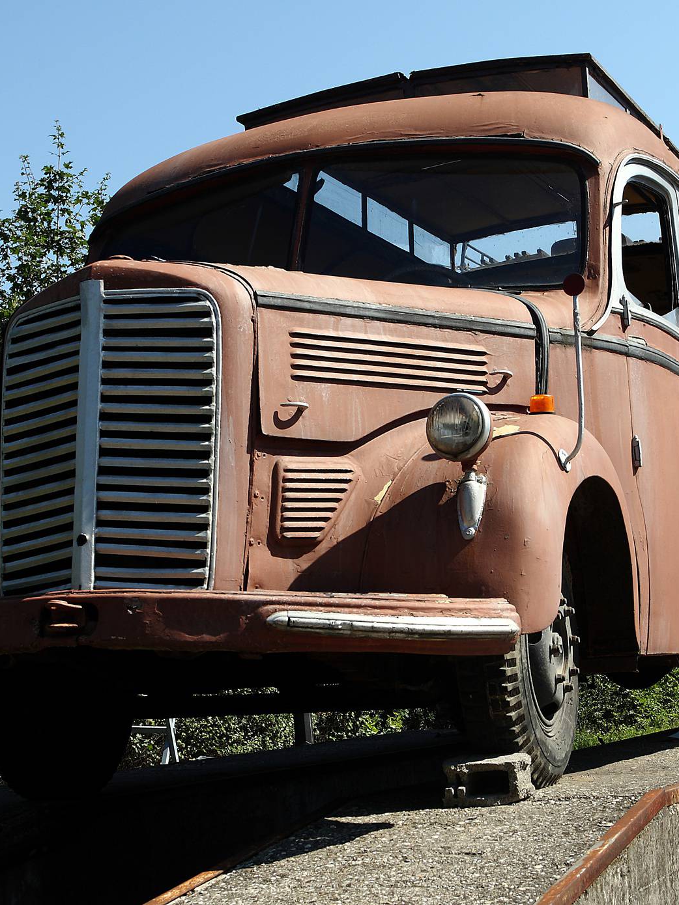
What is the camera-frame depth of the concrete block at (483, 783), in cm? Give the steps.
Opposite edges: (443, 796), (534, 786)
Physical size across the line of sight ~ 32.1 cm
Size in pixels = sqrt((534 - 443)**2 + (796 - 786)**2) = 92 px
Focal length ~ 1330 px
Distance = focal length * physical size / size in pixels = 1330 * 32.1 / 92 = 464.1 cm
